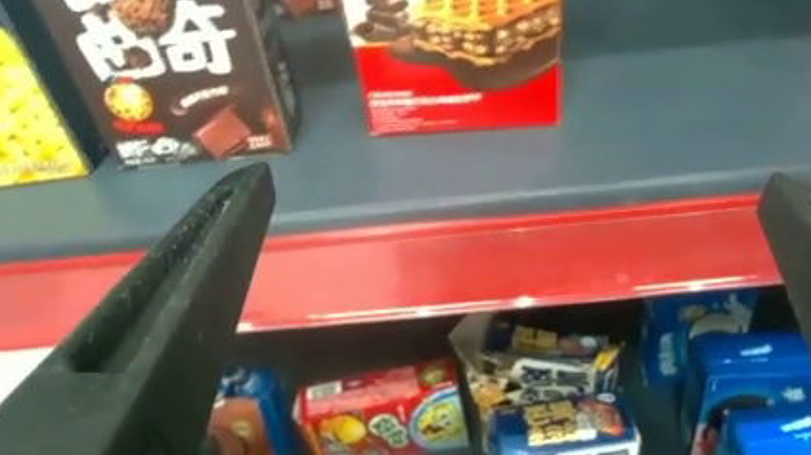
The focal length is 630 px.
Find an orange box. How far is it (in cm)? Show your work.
Location: (375, 417)
Endpoints: (300, 431), (460, 401)
Apparent size = √((460 - 300)² + (431 - 401)²) = 163 px
Real size ≈ 15.2 cm
Depth = focal length × real size / apparent size = 630 × 15.2 / 163 = 58.7 cm
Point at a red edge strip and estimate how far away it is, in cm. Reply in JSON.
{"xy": [448, 266], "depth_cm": 27.7}
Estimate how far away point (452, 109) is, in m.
0.31
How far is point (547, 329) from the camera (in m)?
0.56
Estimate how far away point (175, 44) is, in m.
0.28
